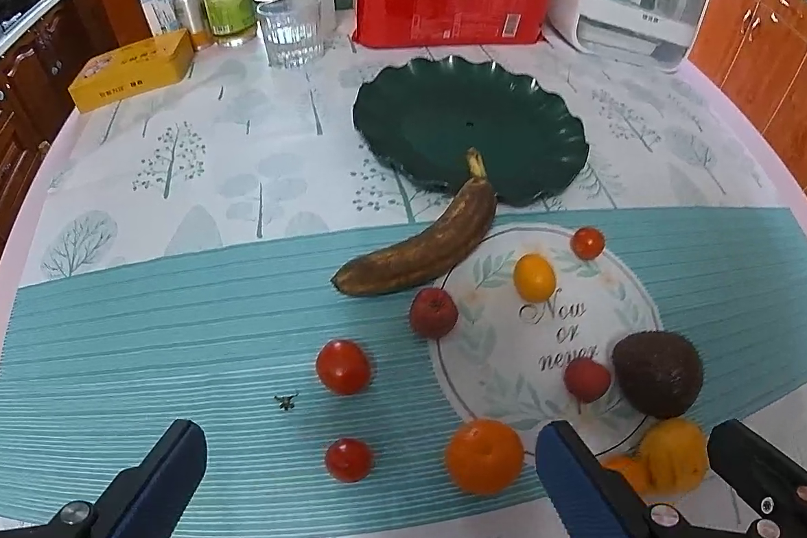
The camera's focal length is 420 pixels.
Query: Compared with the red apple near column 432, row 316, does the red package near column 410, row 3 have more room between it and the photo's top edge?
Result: No.
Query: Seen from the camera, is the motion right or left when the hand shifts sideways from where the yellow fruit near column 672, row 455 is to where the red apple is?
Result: Left.
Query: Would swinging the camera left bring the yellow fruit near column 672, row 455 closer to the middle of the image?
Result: No.
